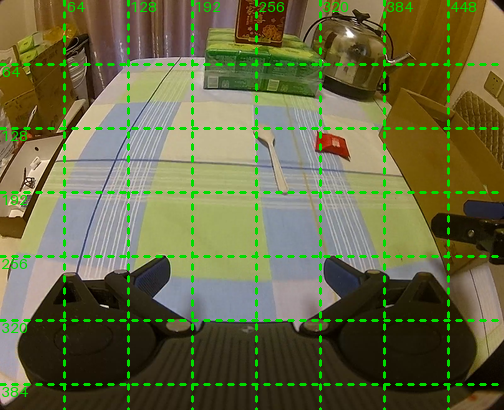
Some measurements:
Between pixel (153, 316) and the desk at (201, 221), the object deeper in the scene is the desk at (201, 221).
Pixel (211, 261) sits 0.244m from the camera.
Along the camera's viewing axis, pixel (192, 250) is 0.249m out.
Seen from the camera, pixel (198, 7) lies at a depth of 1.002m.
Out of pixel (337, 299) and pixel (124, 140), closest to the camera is pixel (337, 299).
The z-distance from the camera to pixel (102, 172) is 0.296m.
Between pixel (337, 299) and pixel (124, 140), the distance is 0.384m.
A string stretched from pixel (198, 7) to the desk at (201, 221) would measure 1.397m.
